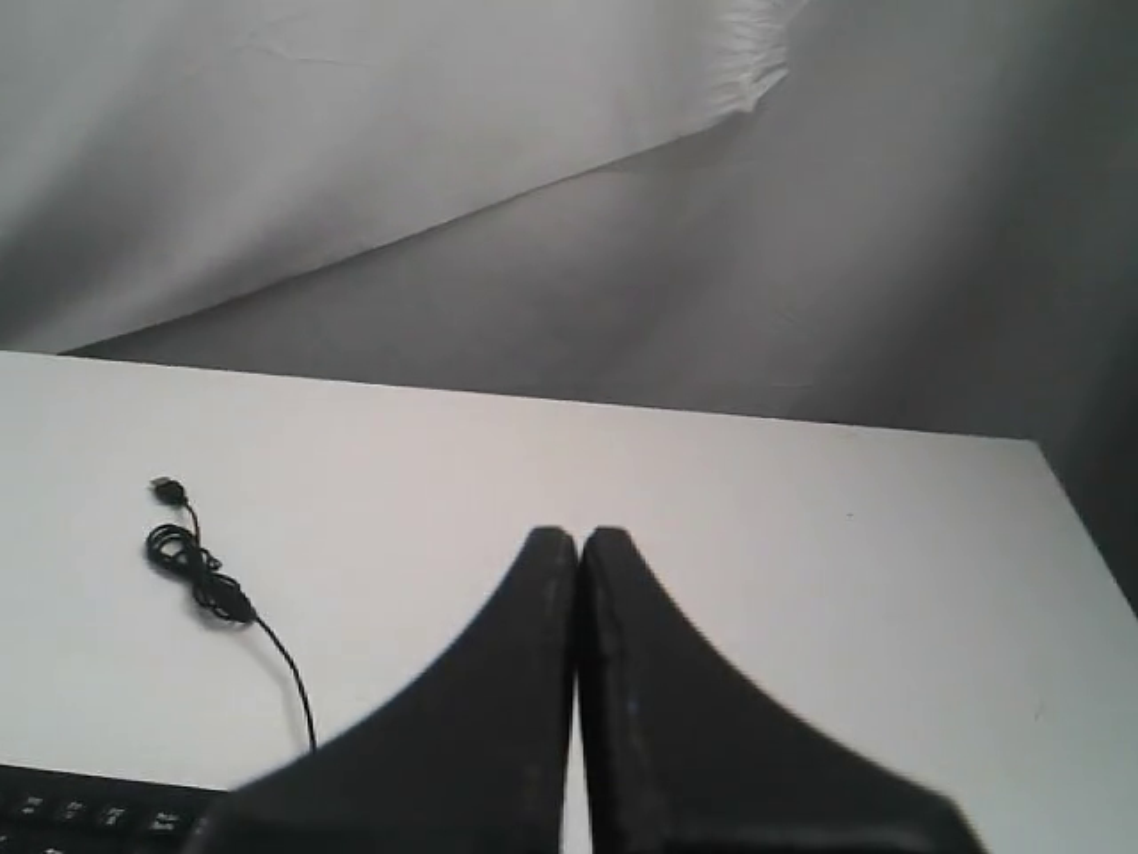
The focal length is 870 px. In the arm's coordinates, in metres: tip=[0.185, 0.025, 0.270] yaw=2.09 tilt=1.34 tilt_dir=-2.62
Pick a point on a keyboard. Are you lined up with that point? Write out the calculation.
Keyboard: pixel (54, 810)
Going straight down, the gripper lands: below the picture
Gap right in the picture ≈ -0.221 m
Gap up in the picture ≈ 0.140 m
Picture right, in the arm's axes = (cos(yaw), sin(yaw)) = (cos(2.09), sin(2.09)) = (-0.496, 0.868)
Picture up, in the arm's axes = (-sin(yaw), cos(yaw)) = (-0.868, -0.496)
Move = gap right · picture right + gap up · picture up = -0.221 · (-0.496, 0.868) + 0.140 · (-0.868, -0.496) = (-0.012, -0.261) m
Target = tip + move = (0.185, 0.025) + (-0.012, -0.261) = (0.173, -0.236) m
Distance to move = √((-0.012)² + (-0.261)²) = 0.261 m
Lined up (within 0.02 m)? 0.261 ≥ 0.02, so no
